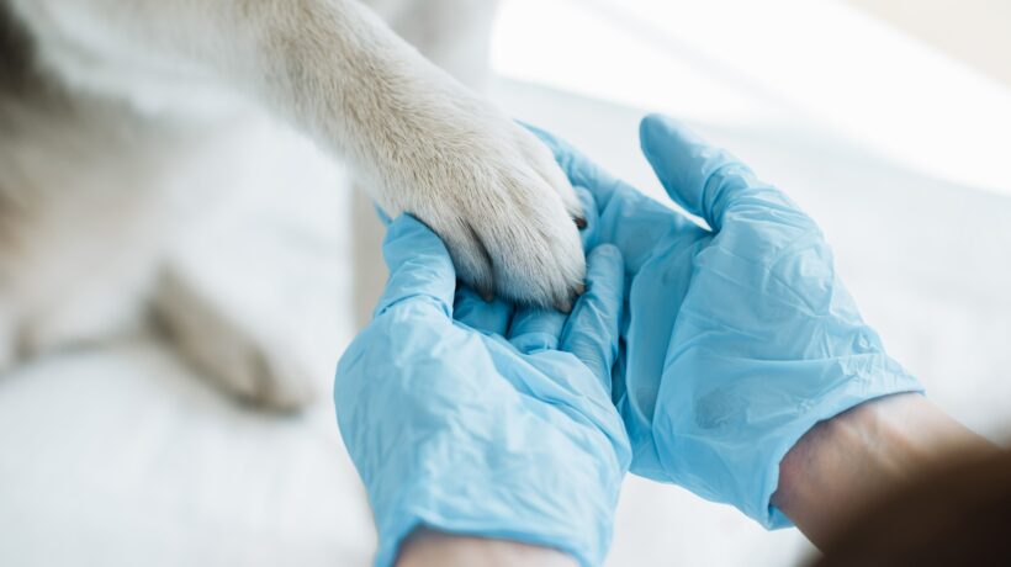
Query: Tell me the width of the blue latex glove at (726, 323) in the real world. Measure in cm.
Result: Around 9.3cm
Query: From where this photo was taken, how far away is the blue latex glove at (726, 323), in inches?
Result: Around 20.0in
